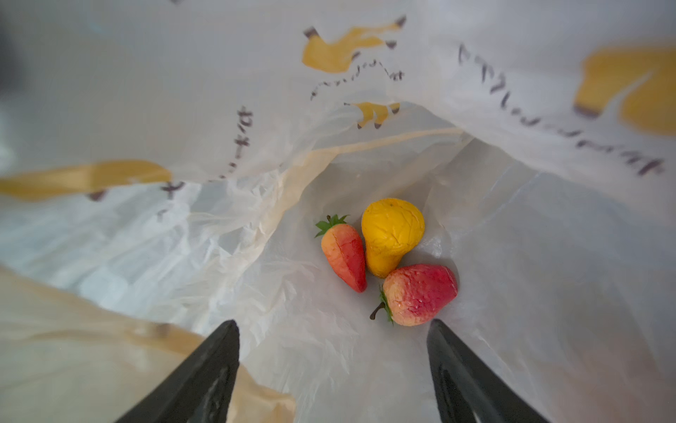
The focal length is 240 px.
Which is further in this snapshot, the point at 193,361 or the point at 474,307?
the point at 474,307

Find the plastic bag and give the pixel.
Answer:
(548,109)

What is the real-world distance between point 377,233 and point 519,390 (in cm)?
17.4

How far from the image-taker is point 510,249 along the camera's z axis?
235 millimetres

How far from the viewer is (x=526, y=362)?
0.208m

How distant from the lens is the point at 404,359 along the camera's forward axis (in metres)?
0.248

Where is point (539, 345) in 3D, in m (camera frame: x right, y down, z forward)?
(0.182, 0.118, 0.208)

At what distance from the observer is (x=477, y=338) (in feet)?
0.745

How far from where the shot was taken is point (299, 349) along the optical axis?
0.296m

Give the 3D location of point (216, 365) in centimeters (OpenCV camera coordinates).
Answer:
(-3.7, 4.9, 7.6)

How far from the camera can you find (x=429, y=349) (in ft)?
0.300

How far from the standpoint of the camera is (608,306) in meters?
0.196

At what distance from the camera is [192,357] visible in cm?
7.4

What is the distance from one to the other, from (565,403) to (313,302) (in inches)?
9.59

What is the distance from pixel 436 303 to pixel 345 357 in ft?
0.401

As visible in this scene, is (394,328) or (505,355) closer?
(505,355)

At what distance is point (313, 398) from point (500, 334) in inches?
8.27

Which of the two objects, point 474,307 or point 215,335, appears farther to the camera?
point 474,307
